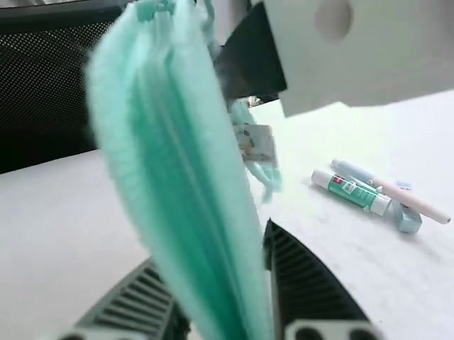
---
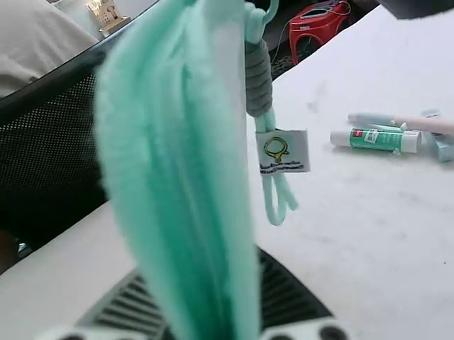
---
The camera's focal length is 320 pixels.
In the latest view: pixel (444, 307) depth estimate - 18 cm
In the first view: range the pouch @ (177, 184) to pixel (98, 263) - 19 cm
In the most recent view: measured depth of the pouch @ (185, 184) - 11 cm
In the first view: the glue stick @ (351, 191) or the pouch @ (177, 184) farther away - the glue stick
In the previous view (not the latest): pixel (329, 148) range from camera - 37 cm
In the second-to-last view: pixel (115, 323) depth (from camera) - 11 cm
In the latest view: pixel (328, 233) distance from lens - 25 cm
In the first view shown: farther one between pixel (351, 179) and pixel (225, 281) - pixel (351, 179)
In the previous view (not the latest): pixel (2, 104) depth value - 47 cm
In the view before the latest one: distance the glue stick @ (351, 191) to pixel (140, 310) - 25 cm
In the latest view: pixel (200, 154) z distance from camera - 11 cm
